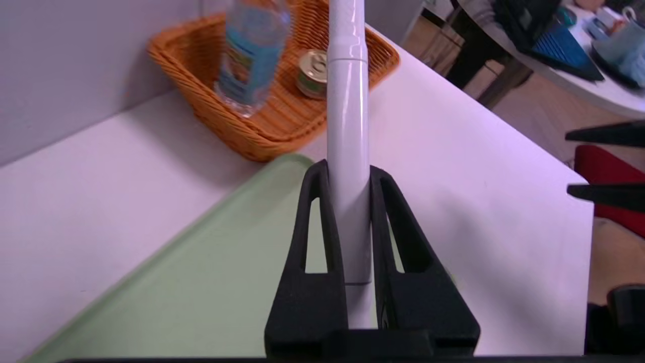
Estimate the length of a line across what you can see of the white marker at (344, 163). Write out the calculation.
Physical size: about 1.6 cm
Opposite edges: (327, 164), (369, 163)
Apparent size = sqrt((369 - 327)^2 + (164 - 163)^2) = 42 px
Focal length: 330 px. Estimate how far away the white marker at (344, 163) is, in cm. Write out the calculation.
Distance = focal length * physical size / apparent size = 330 * 1.6 / 42 = 12.6 cm
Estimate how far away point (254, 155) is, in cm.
37.2
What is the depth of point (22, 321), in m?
0.246
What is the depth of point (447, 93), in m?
0.626
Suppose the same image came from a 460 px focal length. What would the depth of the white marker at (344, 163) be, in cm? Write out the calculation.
Distance = focal length * physical size / apparent size = 460 * 1.6 / 42 = 17.5 cm
